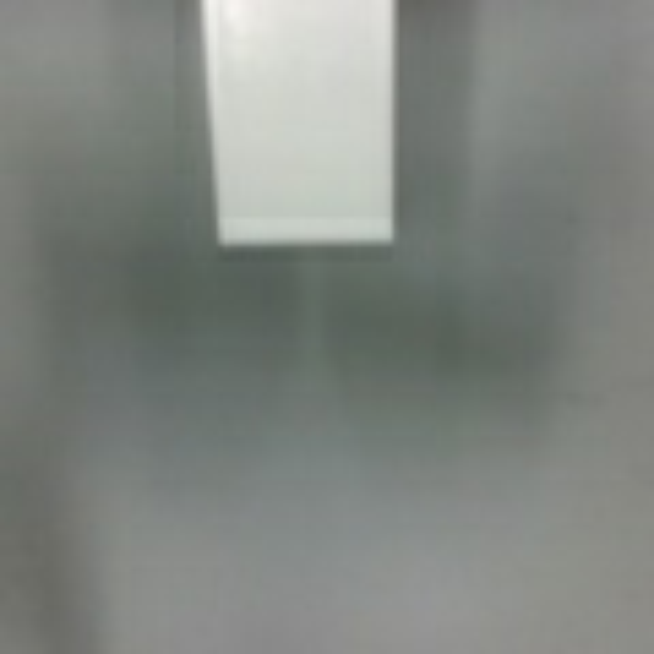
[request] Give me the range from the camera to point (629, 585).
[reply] about 18.4 cm
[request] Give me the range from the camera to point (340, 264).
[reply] about 16.6 cm
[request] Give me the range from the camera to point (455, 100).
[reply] about 15.7 cm
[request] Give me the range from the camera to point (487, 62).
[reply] about 15.5 cm
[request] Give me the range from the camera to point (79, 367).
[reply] about 17.6 cm
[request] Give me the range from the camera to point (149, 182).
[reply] about 16.4 cm
